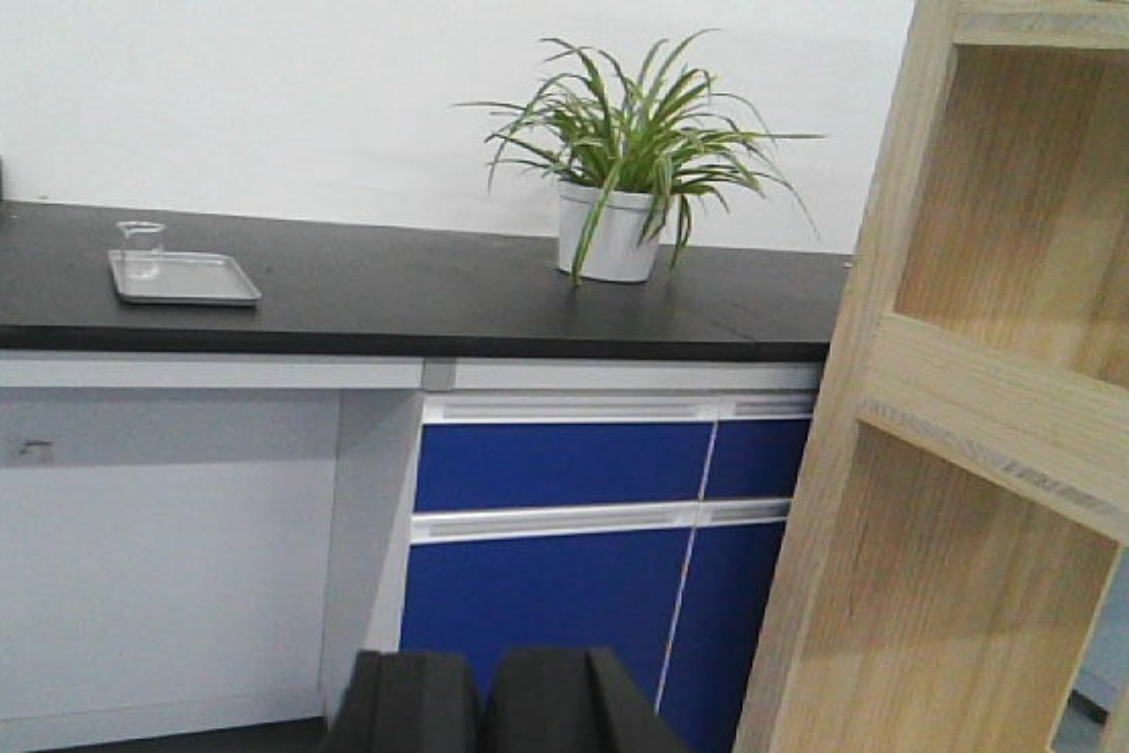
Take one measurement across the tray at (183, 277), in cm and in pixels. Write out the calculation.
True size ≈ 15.1 cm
Edges: (112, 275), (248, 280)
Size in pixels = √((248 − 112)² + (280 − 275)²) = 136 px
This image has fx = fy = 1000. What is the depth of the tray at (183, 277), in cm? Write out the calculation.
Distance from the camera = focal length × true size ÷ size in pixels = 1000 × 15.1 ÷ 136 = 111.0 cm
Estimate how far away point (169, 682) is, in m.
1.53
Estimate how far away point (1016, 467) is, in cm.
98.5
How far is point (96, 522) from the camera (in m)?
1.40
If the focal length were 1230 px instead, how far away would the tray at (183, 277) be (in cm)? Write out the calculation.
Distance from the camera = focal length × true size ÷ size in pixels = 1230 × 15.1 ÷ 136 = 136.6 cm
